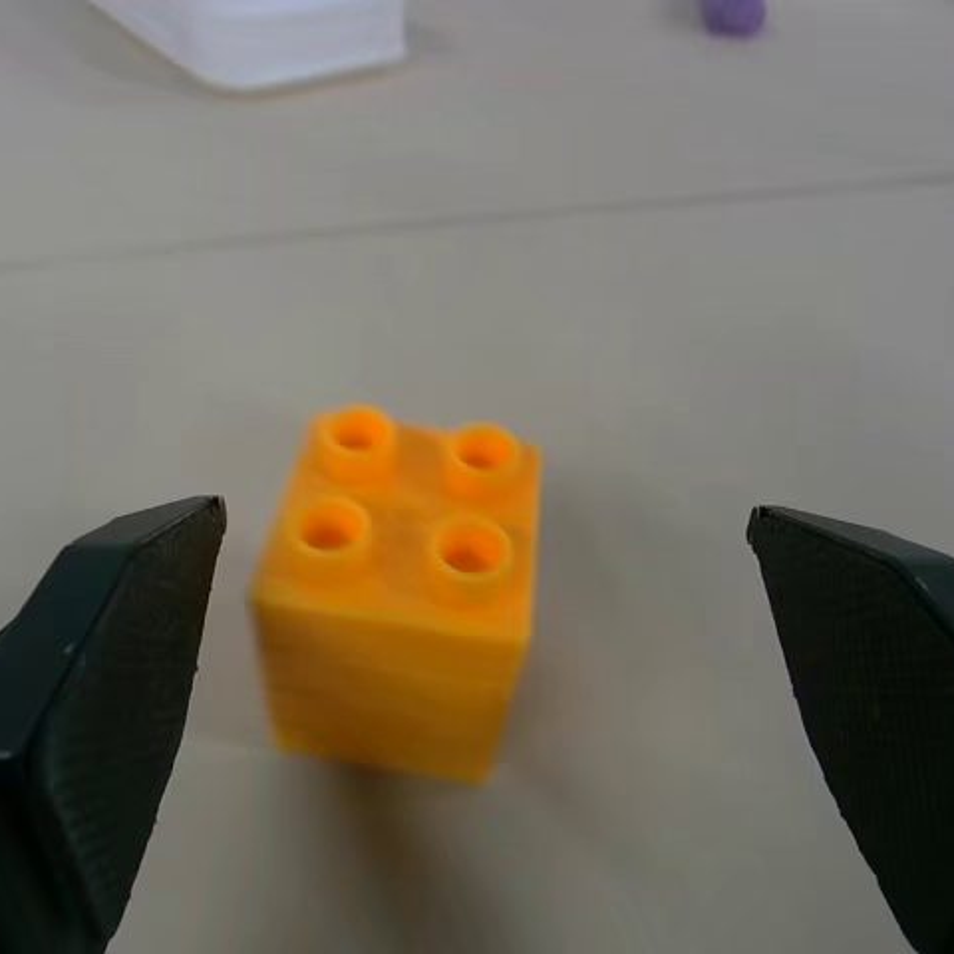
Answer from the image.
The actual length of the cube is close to 1.9 inches.
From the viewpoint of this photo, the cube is 3.8 inches away.
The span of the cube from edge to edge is 1.3 inches.
